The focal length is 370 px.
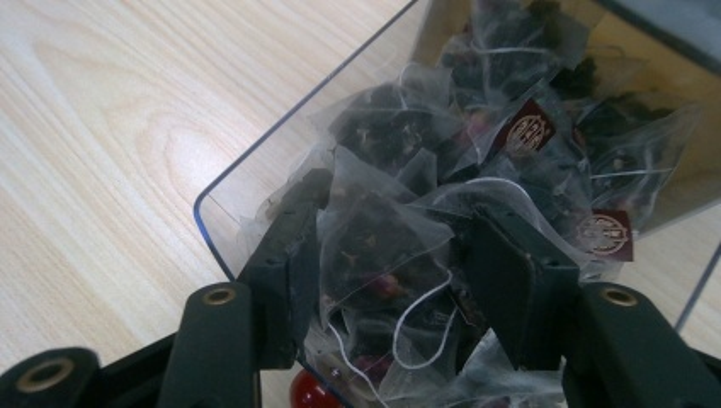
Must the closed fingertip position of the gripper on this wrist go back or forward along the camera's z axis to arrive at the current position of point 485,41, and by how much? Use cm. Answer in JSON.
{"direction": "forward", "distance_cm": 2.4}

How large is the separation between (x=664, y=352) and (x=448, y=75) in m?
0.117

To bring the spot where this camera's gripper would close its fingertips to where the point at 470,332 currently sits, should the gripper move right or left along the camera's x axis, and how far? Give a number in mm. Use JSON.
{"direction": "right", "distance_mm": 23}

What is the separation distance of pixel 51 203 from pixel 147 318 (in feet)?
0.218

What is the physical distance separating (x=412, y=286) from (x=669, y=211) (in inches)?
4.25

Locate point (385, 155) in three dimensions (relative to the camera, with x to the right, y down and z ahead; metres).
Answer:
(0.009, -0.017, 0.134)

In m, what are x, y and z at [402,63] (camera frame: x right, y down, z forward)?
(0.017, -0.055, 0.144)

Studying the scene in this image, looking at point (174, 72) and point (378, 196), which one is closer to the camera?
point (378, 196)

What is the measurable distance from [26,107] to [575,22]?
0.781 ft

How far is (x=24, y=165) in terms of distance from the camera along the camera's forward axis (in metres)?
0.159

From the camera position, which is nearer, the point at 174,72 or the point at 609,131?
the point at 609,131

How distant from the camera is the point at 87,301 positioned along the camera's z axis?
14.0cm

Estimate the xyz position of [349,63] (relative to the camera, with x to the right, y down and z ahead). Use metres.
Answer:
(-0.003, -0.044, 0.116)

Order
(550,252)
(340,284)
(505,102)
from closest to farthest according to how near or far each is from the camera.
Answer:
(550,252) → (340,284) → (505,102)

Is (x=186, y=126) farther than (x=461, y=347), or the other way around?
(x=186, y=126)

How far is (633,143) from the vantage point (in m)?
0.138

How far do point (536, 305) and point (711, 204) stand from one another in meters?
0.103

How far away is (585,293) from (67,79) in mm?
231

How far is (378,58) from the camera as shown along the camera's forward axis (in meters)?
0.128

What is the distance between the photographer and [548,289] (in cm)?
6.8

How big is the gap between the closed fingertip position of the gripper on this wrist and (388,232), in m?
0.003

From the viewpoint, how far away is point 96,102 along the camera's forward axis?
0.178 meters

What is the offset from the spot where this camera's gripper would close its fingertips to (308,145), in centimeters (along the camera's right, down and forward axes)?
(-2.6, -2.6, 1.4)

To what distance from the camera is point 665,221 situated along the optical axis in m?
0.137

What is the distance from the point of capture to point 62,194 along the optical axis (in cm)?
15.6

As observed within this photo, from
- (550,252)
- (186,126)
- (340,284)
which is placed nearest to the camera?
(550,252)

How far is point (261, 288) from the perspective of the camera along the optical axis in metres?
0.069
